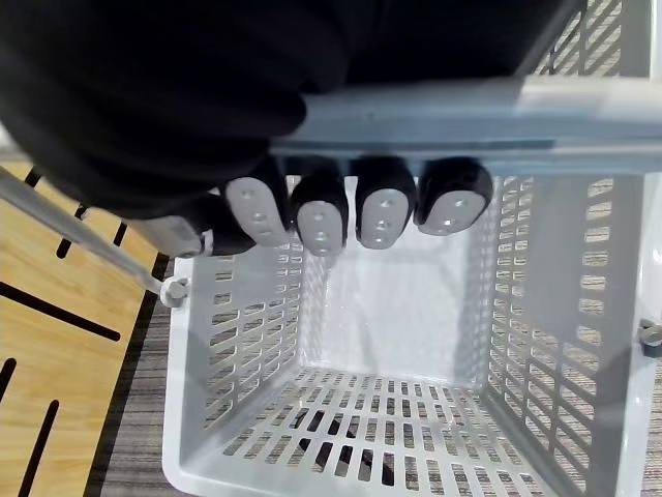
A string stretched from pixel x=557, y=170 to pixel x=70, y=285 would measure 718 mm.
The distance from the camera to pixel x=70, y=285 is 568 mm.
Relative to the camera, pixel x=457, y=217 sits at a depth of 81 mm.
